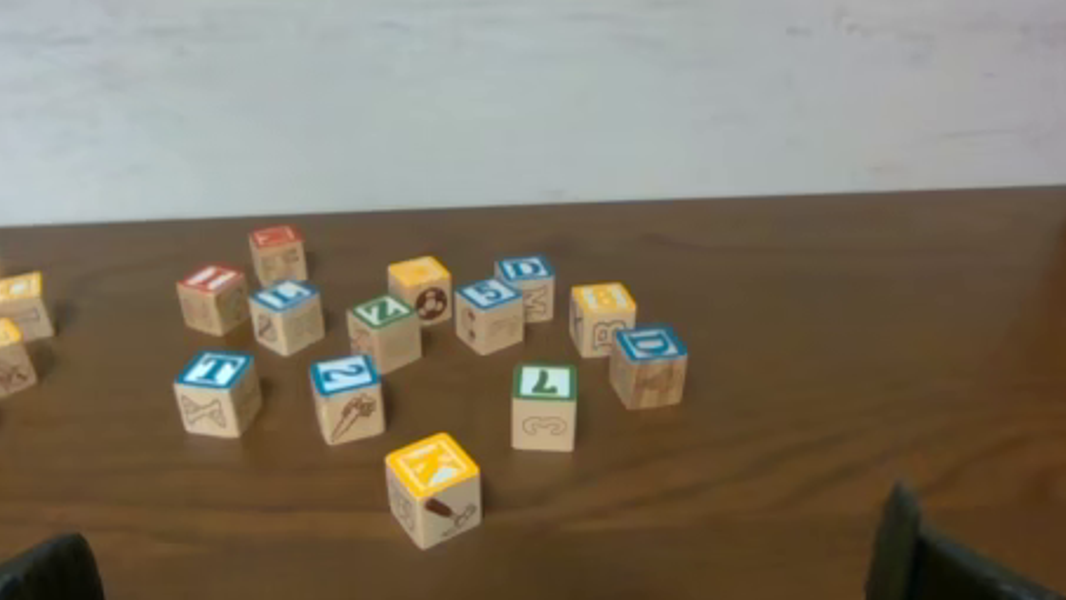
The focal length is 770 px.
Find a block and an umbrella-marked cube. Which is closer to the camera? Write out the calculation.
Block: pixel (429, 469), depth ≈ 30.8 cm
Umbrella-marked cube: pixel (650, 361), depth ≈ 37.7 cm
Depths: 30.8 < 37.7
Closer to the camera: block
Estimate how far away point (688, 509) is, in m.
0.329
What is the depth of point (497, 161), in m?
0.607
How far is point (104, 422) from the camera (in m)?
0.388
